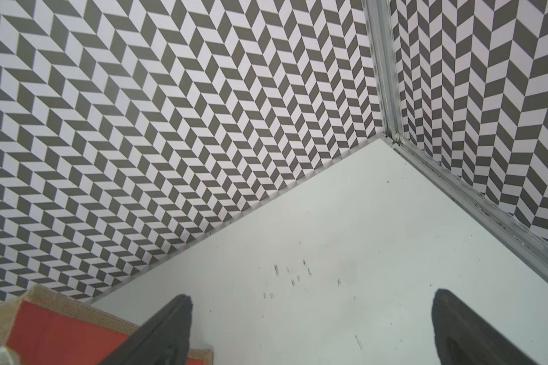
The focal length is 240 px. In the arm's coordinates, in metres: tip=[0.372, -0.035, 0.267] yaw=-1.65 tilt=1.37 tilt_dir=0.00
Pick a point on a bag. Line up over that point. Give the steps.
Bag: at (51, 332)
Spot straight below the gripper: below the picture
Error right in the picture ~ -0.229 m
Error up in the picture ~ 0.029 m
Picture right, in the arm's axes = (cos(yaw), sin(yaw)) = (cos(-1.65), sin(-1.65)) = (-0.079, -0.997)
Picture up, in the arm's axes = (-sin(yaw), cos(yaw)) = (0.997, -0.079)
Move = error right * picture right + error up * picture up = -0.229 * (-0.079, -0.997) + 0.029 * (0.997, -0.079) = (0.047, 0.226) m
Goal = tip + move = (0.372, -0.035) + (0.047, 0.226) = (0.419, 0.191) m
Length of the move = sqrt(0.047**2 + 0.226**2) = 0.231 m
Lined up already (within 0.02 m)? 0.231 >= 0.02, so no
